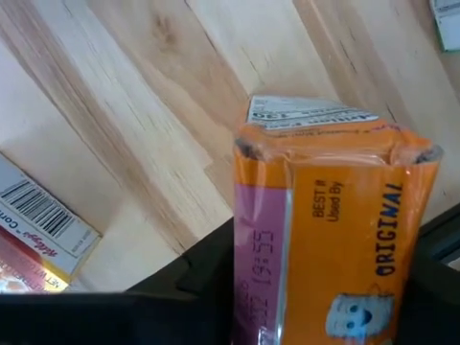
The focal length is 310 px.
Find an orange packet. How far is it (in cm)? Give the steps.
Position in the image: (327, 230)
Opposite edges: (235, 220), (420, 220)
Size in the image = 420 - 235 = 185 px
Actual size ≈ 3.8 cm
Distance from the camera = focal length * actual size / size in the image = 310 * 3.8 / 185 = 6.4 cm
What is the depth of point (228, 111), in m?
0.17
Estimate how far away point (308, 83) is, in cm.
17.2
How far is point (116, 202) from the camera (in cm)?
17.7
